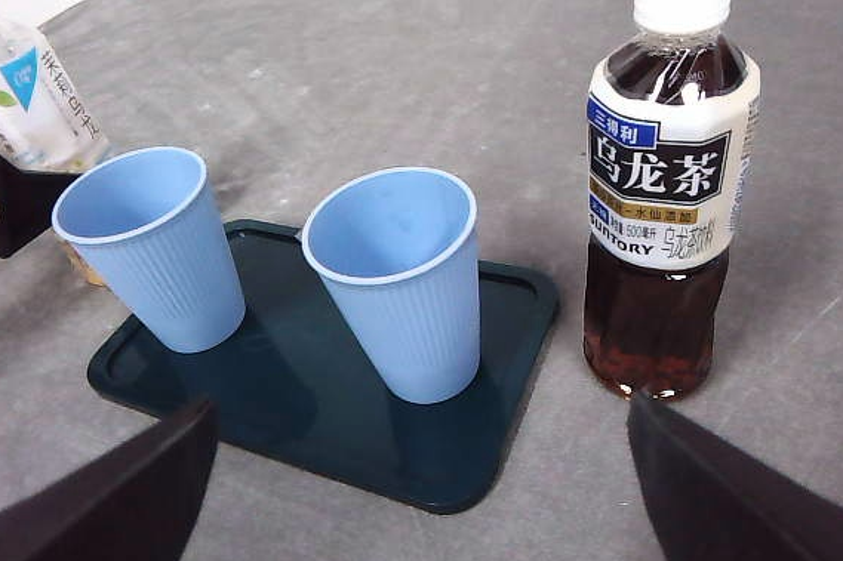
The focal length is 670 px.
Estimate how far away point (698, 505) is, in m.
0.096
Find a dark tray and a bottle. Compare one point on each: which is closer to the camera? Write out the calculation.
Dark tray: at (297, 391), depth ~ 37.8 cm
Bottle: at (674, 96), depth ~ 21.9 cm
Depths: 21.9 < 37.8
Answer: bottle
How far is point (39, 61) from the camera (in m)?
0.401
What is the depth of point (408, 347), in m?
0.314
